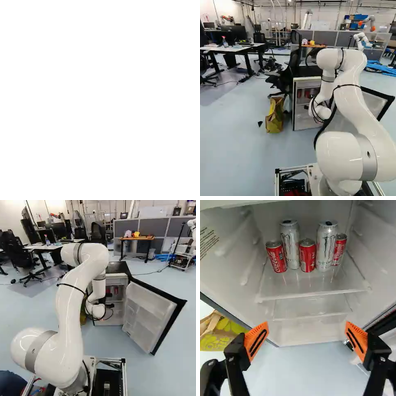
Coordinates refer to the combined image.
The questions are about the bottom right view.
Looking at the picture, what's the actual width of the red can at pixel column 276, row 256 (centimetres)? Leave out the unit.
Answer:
4.7
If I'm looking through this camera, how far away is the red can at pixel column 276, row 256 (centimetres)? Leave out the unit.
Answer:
34.2
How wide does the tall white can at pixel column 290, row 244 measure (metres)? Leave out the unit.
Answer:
0.053
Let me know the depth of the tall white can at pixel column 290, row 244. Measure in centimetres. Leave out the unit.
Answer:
32.6
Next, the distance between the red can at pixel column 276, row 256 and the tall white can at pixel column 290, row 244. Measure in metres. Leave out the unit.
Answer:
0.063
